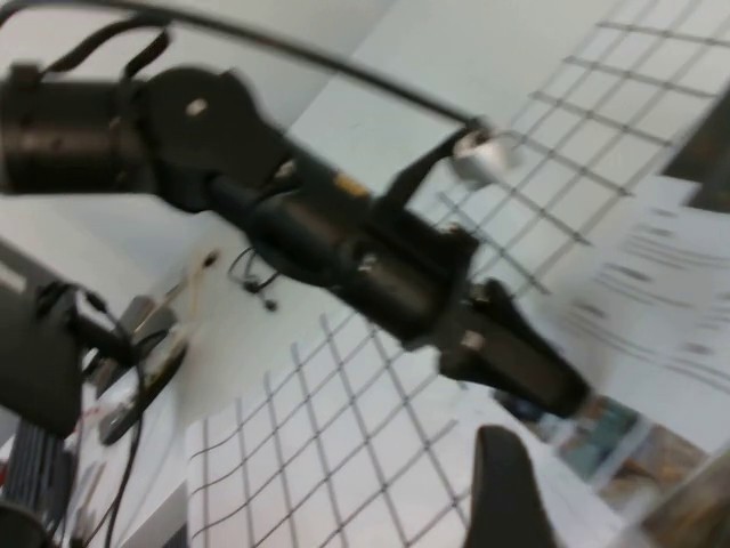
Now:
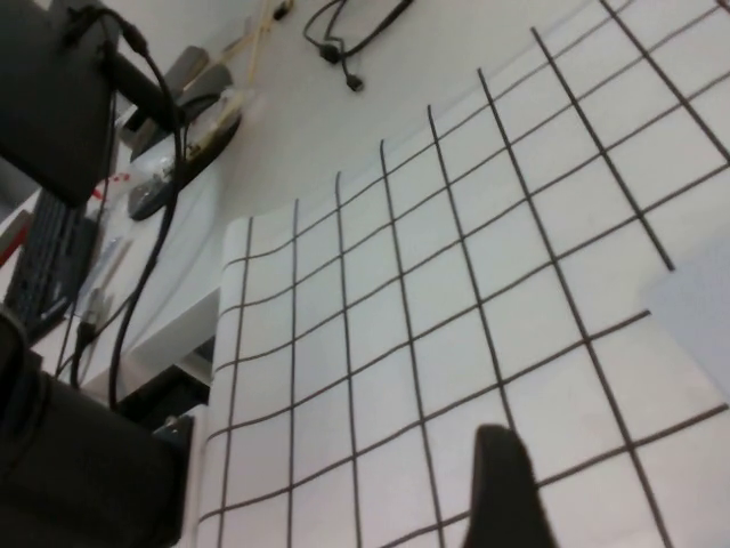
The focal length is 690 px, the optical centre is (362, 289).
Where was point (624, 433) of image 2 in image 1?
[452, 494]
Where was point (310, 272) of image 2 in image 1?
[254, 449]
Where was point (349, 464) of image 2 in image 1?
out of view
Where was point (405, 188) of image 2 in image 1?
[313, 374]
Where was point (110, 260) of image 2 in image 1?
[88, 483]
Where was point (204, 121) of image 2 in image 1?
[158, 353]
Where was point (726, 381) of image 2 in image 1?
hidden
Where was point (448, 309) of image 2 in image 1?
[349, 449]
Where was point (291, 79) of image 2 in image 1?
[223, 310]
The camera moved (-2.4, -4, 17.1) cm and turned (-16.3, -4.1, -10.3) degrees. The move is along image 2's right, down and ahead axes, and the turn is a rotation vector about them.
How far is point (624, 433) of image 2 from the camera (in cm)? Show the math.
Same point in image 1: (452, 494)
Lens distortion: small
Without the rotation = (452, 494) rotated by (16.3, 4.1, 10.3) degrees = (478, 310)
Parallax in x = 478 − 624 = -146 px
Pixels from centre = 478 − 362 = 116 px
Depth = (focal length × move right − pixels from centre × move ahead) ÷ parallax = (690 × (-2.4) − 116 × 17.1) ÷ (-146) = (-1656 − 1983.6) ÷ (-146) = -3639.6 ÷ (-146) = 24.9 cm
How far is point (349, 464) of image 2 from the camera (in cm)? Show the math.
Same point in image 1: out of view, so can't triangulate
Estimated depth ≈ 33.5 cm
